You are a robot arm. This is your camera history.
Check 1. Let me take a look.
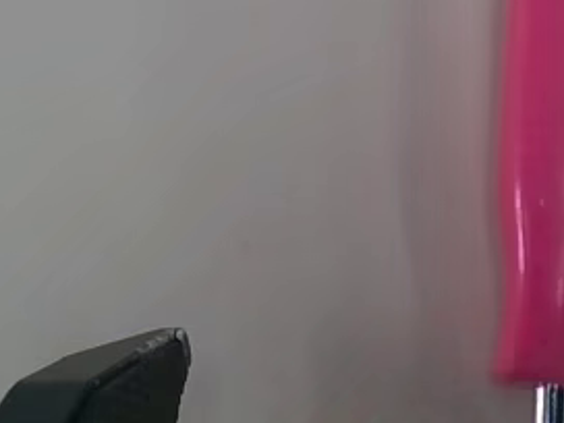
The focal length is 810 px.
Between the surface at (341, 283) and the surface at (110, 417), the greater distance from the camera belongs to the surface at (341, 283).
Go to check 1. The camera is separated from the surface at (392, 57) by one hundred forty-one millimetres.
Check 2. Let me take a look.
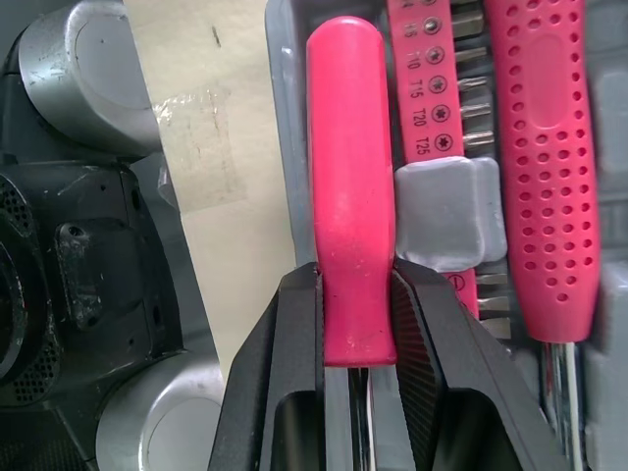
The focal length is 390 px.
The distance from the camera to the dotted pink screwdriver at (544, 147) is one hundred two millimetres.
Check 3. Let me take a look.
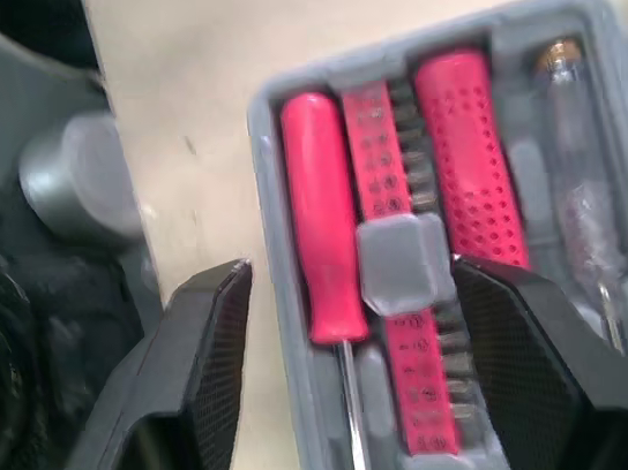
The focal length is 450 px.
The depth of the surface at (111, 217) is two hundred eighty-nine millimetres.
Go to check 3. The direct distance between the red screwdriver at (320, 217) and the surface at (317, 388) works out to fifty-nine millimetres.
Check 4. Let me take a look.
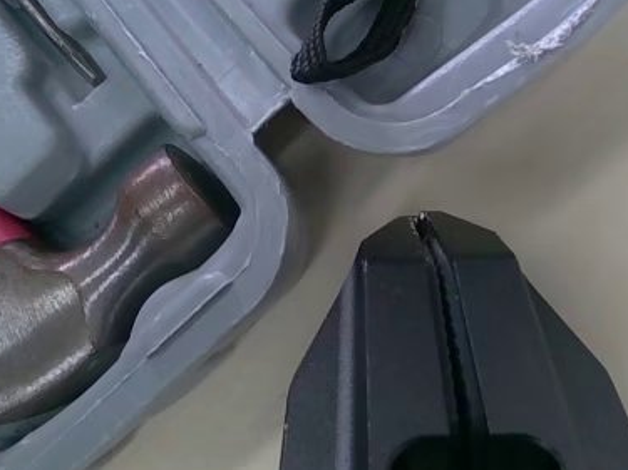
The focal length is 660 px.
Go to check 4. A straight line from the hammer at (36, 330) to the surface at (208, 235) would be thirty-two millimetres long.
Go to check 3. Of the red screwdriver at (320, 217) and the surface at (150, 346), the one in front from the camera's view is the surface at (150, 346).
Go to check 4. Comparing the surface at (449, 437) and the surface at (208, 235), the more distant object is the surface at (208, 235).
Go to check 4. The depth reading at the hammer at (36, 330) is one hundred eight millimetres.
